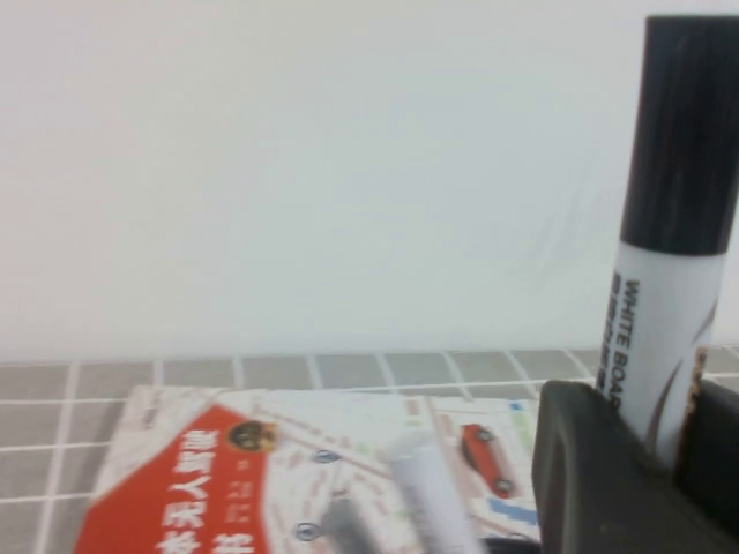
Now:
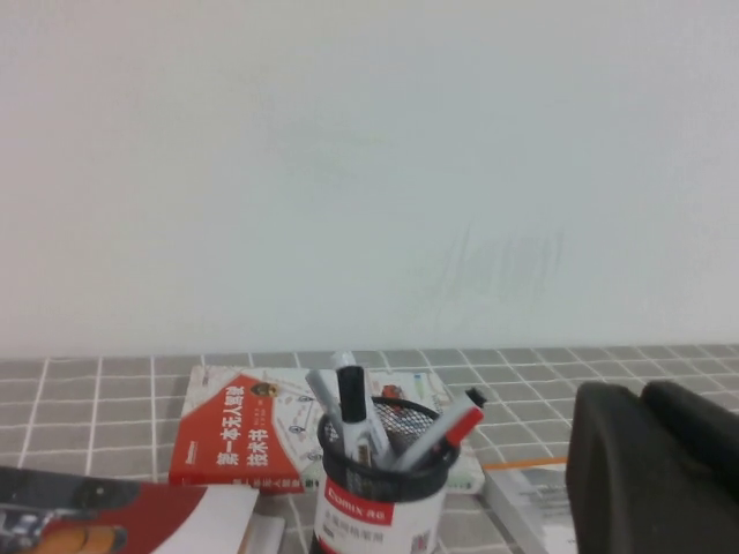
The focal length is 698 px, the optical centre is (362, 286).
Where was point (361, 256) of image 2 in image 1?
[422, 202]
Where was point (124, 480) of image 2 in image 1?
out of view
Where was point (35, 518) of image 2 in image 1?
out of view
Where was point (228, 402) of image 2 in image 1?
[183, 466]
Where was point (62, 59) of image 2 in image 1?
out of view
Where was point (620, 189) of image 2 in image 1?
out of view
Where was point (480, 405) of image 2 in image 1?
out of view
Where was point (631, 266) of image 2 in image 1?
out of view
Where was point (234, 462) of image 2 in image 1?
out of view
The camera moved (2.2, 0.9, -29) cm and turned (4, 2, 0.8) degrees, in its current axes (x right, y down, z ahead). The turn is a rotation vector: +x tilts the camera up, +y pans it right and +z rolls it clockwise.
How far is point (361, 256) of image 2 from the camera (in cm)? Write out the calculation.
Same point in image 1: (422, 202)
Lens distortion: small
With the camera's turn undone = (422, 202) rotated by (-4, -2, -0.8) degrees = (396, 251)
Disparity in x = 396 - 361 = 35 px
Pixels from centre = 396 - 362 = 34 px
Depth = (focal length * move right - pixels from centre * move ahead) / disparity = (698 * 2.2 - 34 * (-29)) / 35 = (1535.6 - (-986)) / 35 = 2521.6 / 35 = 72.0 cm
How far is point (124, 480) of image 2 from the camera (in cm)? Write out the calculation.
Same point in image 1: out of view, so can't triangulate
Depth ≈ 51.3 cm
